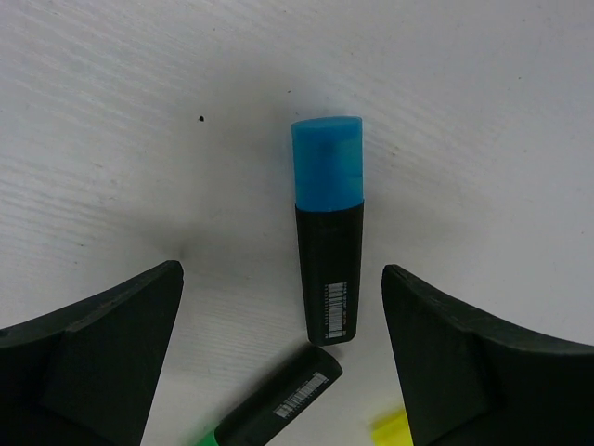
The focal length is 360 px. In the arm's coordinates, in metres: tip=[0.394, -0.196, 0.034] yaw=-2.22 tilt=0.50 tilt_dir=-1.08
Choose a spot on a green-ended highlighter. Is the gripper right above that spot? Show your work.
Green-ended highlighter: at (306, 375)
Where the gripper would land: (275, 256)
Error right in the image ≈ 0.013 m
Error up in the image ≈ -0.063 m
Image right, in the arm's axes = (cos(yaw), sin(yaw)) = (cos(-2.22), sin(-2.22)) = (-0.605, -0.797)
Image up, in the arm's axes = (-sin(yaw), cos(yaw)) = (0.797, -0.605)
Move = error right × image right + error up × image up = 0.013 × (-0.605, -0.797) + (-0.063) × (0.797, -0.605) = (-0.058, 0.028) m
Goal = tip + move = (0.394, -0.196) + (-0.058, 0.028) = (0.336, -0.168) m
Distance to move = √((-0.058)² + 0.028²) = 0.064 m
Lined up (within 0.02 m)? 0.064 ≥ 0.02, so no
